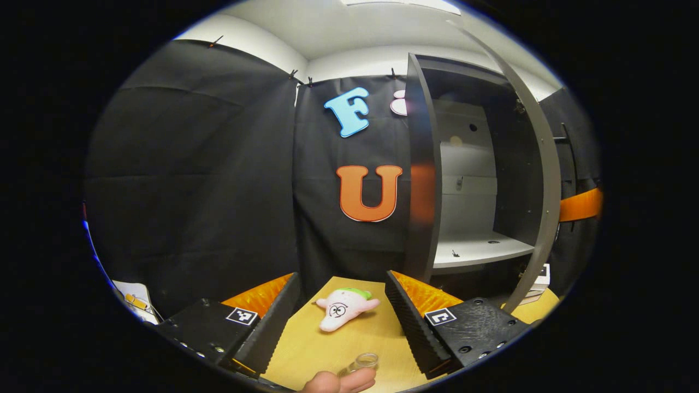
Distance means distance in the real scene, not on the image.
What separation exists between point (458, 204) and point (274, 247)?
2.704ft

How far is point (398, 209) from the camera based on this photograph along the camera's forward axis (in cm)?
75.5

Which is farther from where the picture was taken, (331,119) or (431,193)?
(331,119)

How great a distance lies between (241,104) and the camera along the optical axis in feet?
1.831

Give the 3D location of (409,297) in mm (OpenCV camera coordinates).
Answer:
(42, 79, 97)

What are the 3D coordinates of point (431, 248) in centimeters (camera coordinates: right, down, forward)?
(15.9, 11.0, 29.3)

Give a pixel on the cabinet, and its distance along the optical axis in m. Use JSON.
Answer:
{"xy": [469, 180], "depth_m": 0.515}

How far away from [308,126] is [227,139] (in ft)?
1.487

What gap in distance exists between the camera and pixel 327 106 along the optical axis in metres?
0.856

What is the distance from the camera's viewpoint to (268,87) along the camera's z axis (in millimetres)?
660

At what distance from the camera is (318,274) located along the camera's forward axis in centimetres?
87.5

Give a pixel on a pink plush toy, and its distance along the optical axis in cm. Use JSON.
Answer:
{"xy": [343, 309], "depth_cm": 43.1}

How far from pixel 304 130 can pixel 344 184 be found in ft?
1.346

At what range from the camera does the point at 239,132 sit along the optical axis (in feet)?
1.940

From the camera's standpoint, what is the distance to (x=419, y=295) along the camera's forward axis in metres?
0.097

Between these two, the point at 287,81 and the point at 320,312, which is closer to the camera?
the point at 320,312

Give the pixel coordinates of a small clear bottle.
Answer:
(362,362)

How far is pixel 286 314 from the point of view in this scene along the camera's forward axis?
0.094 m

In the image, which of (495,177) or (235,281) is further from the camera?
(235,281)

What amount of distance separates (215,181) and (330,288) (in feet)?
2.331
